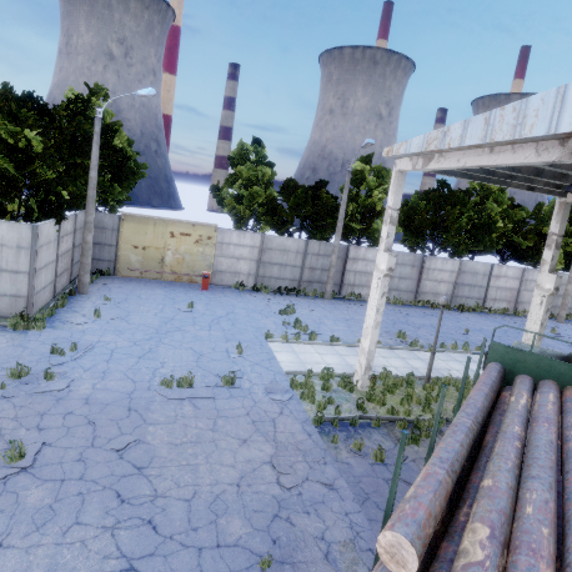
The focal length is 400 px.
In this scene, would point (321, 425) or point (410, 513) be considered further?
point (321, 425)

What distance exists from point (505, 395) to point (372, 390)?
6.40m

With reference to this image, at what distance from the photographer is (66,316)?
54.1 feet

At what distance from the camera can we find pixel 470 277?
3078cm

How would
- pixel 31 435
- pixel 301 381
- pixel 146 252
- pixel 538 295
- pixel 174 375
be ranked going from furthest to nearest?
pixel 146 252 > pixel 538 295 > pixel 301 381 > pixel 174 375 > pixel 31 435

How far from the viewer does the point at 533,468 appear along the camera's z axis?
4.62 m

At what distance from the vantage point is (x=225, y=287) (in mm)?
25642

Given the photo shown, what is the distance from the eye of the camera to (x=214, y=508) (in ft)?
26.7

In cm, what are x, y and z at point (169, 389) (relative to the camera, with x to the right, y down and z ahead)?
(-350, 303, 1215)

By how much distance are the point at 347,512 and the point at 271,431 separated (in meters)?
2.97

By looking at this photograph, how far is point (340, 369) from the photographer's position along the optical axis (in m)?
15.9

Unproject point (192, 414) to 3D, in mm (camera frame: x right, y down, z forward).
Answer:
(-2550, 3445, 11157)

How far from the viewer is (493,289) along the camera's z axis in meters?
31.6

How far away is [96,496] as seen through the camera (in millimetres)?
7904

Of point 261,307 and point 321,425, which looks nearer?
point 321,425

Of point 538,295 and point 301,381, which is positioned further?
point 538,295

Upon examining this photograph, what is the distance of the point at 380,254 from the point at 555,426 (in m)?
8.53

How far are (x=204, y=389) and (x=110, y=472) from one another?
417cm

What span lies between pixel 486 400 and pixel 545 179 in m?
9.04

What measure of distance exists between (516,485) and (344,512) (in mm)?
5080

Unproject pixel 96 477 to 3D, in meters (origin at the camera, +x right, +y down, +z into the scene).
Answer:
(-3.85, 3.85, 8.36)

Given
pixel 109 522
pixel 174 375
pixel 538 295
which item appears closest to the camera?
pixel 109 522

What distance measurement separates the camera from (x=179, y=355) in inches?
577
